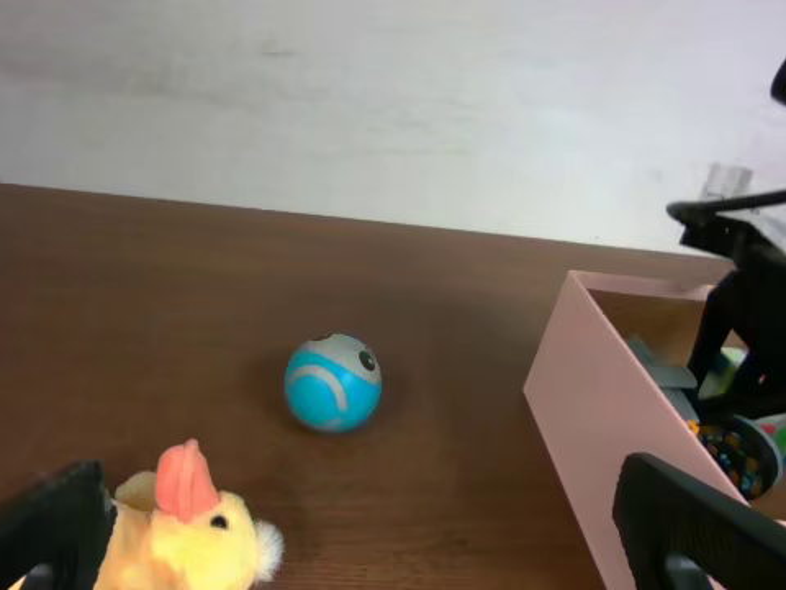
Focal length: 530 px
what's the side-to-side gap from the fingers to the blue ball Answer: Maybe 2.1 cm left.
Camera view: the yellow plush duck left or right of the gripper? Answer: My answer: left.
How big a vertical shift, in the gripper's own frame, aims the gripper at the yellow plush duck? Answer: Should be 10.6 cm down.
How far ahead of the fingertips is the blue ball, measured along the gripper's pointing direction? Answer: That'd be 17.4 cm.
